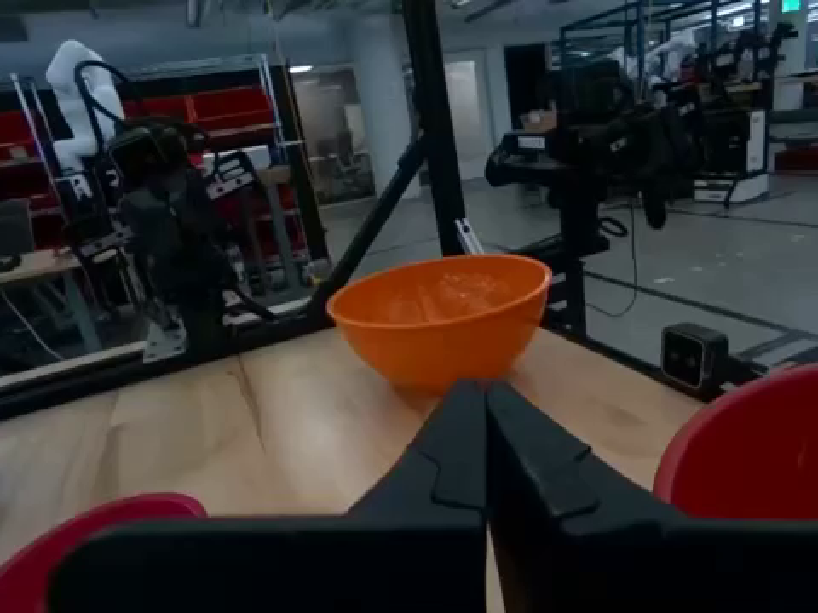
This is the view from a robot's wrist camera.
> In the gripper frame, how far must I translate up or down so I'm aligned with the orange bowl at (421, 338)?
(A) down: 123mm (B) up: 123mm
A
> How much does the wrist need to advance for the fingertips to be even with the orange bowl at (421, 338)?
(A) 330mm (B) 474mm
A
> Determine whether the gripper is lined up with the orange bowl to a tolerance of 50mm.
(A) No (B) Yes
A
